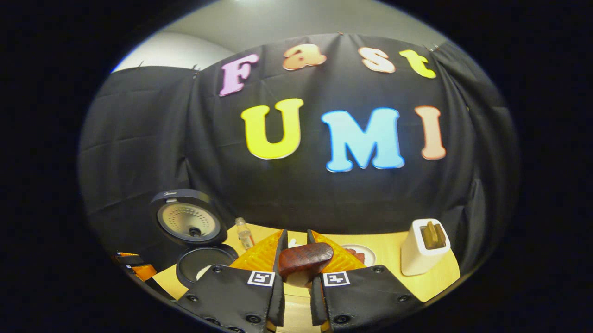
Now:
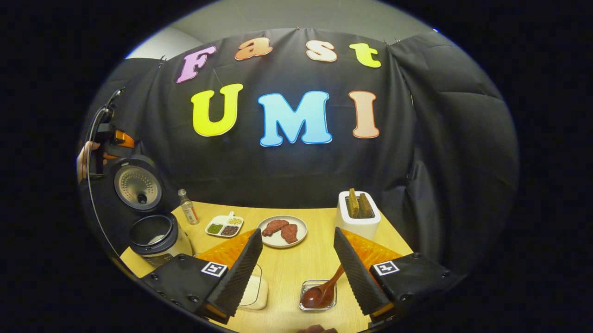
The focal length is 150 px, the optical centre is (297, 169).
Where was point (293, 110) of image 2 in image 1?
[363, 130]
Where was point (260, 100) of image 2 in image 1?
[324, 118]
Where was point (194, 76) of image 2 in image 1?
[240, 88]
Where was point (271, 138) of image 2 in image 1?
[340, 163]
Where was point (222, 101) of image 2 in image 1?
[280, 118]
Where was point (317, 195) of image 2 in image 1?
[384, 221]
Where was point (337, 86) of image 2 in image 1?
[403, 101]
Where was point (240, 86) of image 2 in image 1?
[299, 101]
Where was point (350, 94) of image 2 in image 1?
[417, 110]
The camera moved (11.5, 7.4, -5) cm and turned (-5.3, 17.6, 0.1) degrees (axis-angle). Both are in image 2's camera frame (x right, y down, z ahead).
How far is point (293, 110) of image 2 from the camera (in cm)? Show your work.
In image 1: (363, 130)
Lens distortion: too large to triangulate
Depth by eye ≈ 68.0 cm
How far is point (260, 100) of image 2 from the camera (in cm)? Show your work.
In image 1: (324, 118)
Lens distortion: too large to triangulate
Depth by eye ≈ 65.8 cm
